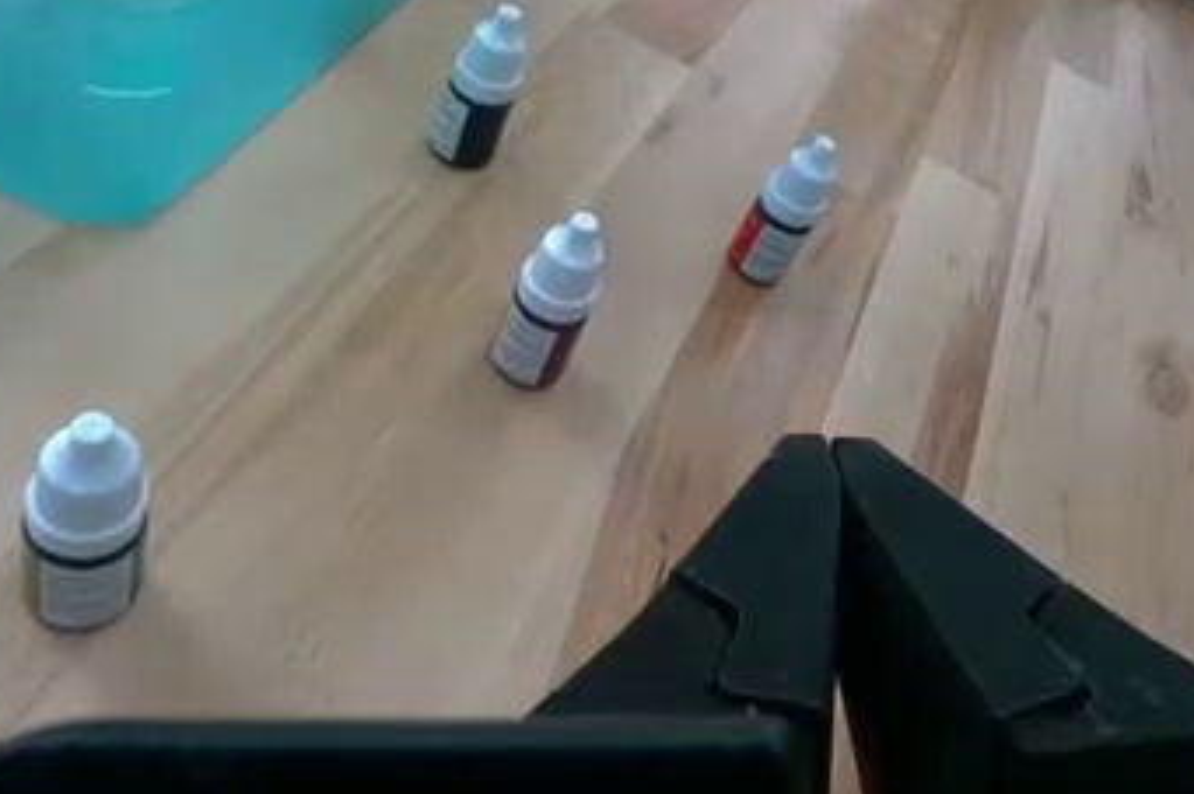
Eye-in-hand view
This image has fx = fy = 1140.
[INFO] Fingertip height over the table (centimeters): 13
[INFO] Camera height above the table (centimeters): 21
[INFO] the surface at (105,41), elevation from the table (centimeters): 6
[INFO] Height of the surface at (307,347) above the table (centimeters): 0
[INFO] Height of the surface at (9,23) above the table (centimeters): 5
